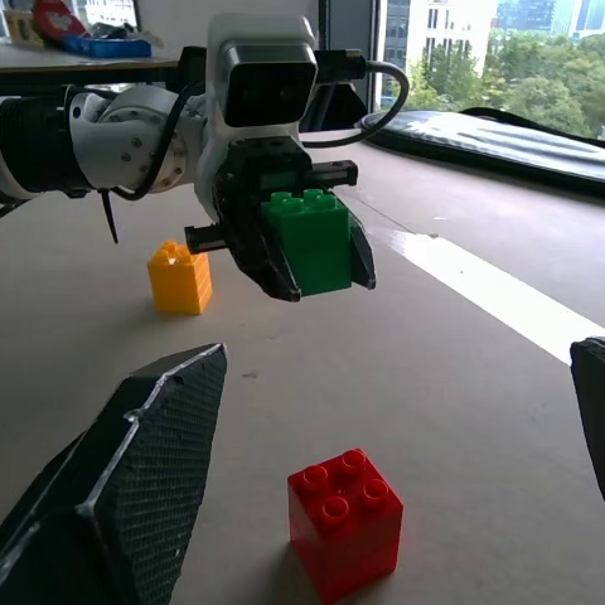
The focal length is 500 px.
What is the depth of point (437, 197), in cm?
55.9
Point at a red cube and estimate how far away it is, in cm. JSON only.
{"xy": [344, 507], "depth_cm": 16.5}
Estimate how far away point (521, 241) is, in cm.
45.8
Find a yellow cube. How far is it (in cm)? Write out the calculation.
Pixel: (179, 274)
Endpoints: (175, 242), (184, 312)
Apparent size = √((184 - 175)² + (312 - 242)²) = 71 px
Real size ≈ 4.6 cm
Distance from the camera = focal length · real size / apparent size = 500 · 4.6 / 71 = 32.4 cm
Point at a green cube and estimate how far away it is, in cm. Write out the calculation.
Pixel: (310, 223)
Endpoints: (302, 195), (320, 292)
Apparent size = √((320 - 302)² + (292 - 195)²) = 99 px
Real size ≈ 4.3 cm
Distance from the camera = focal length · real size / apparent size = 500 · 4.3 / 99 = 21.7 cm
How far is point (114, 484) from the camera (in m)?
0.060
